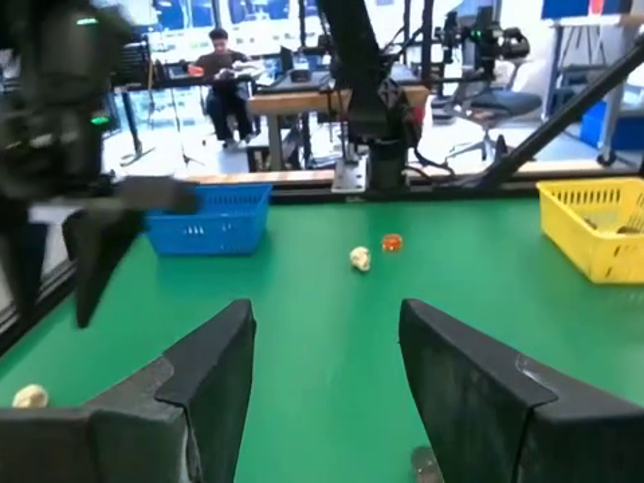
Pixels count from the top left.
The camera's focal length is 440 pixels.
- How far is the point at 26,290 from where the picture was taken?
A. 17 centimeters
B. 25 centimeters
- B.
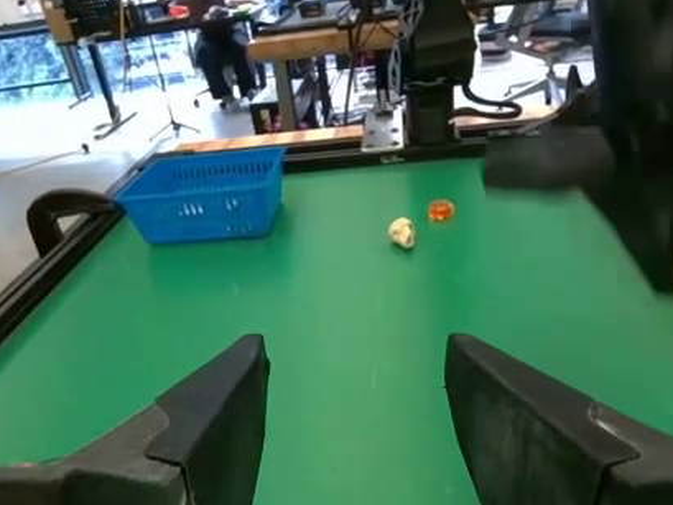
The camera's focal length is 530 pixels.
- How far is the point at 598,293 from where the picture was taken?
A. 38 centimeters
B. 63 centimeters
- A.
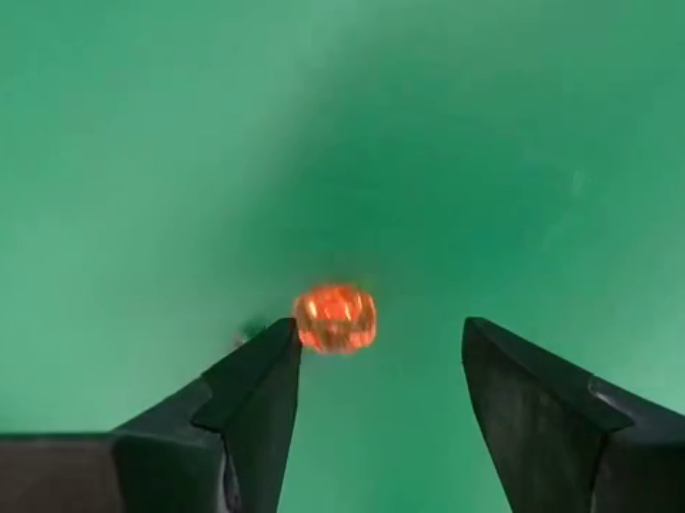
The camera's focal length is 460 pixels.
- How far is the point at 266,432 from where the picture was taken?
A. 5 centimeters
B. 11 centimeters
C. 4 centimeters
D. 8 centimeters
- D.
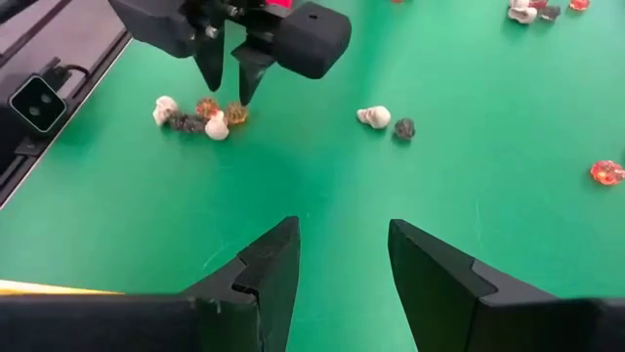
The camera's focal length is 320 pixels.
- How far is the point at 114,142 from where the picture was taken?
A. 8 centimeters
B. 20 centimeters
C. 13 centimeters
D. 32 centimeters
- D.
